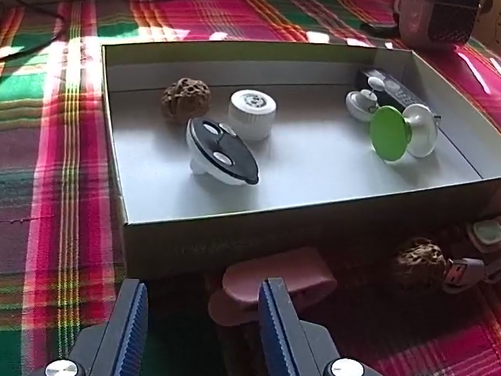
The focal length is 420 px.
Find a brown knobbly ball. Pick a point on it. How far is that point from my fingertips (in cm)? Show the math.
Where the fingertips would meet: pixel (200, 293), depth: about 13.1 cm
Brown knobbly ball: pixel (188, 98), depth: about 22.7 cm
Forward = object depth - fingertip depth = 22.7 - 13.1 = 9.6 cm
Right of the fingertips: about -0.7 cm
Down from the fingertips: about -8.2 cm
Distance = sqrt(forward^2 + right^2 + down^2) = sqrt(9.6^2 + (-0.7)^2 + (-8.2)^2) = 12.6 cm
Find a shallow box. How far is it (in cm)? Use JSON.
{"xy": [323, 187], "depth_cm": 21.7}
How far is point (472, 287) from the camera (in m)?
0.176
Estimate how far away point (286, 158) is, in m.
0.231
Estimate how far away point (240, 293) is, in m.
0.142
